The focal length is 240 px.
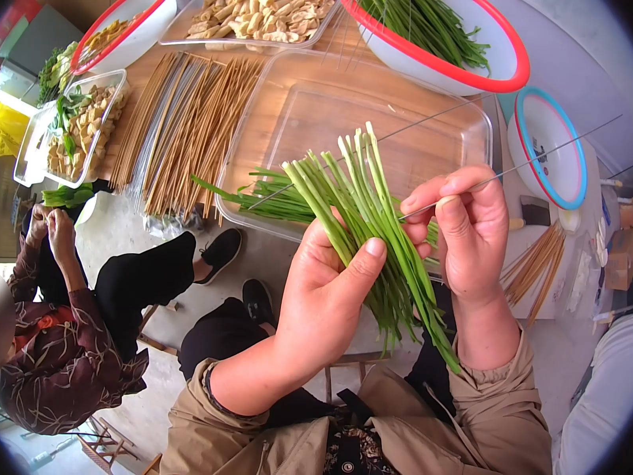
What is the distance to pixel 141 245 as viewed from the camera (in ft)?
2.737

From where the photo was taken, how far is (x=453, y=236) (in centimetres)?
15.1

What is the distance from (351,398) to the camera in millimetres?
341

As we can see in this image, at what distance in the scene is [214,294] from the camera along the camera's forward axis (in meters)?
0.806

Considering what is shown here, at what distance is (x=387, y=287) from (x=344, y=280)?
5.4 cm

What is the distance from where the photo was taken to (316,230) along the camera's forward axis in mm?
177

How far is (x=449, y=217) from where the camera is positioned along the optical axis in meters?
0.146

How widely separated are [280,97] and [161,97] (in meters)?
0.253

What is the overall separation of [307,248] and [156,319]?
37.54 inches

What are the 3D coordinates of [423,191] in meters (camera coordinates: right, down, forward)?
(0.074, -0.030, 0.153)

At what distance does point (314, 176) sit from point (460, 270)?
0.127m

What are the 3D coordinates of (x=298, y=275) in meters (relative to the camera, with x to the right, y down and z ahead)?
(-0.013, 0.028, 0.175)

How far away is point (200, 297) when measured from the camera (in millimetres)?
808

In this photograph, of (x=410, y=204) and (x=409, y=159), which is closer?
(x=410, y=204)

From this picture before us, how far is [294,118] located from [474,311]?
13.75 inches

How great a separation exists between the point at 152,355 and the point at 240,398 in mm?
970

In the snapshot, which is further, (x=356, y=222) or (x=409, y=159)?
(x=409, y=159)

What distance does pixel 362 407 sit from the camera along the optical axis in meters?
0.302

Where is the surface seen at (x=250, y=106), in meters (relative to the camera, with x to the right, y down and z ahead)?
(-0.090, -0.179, 0.289)

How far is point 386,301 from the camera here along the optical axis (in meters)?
0.205
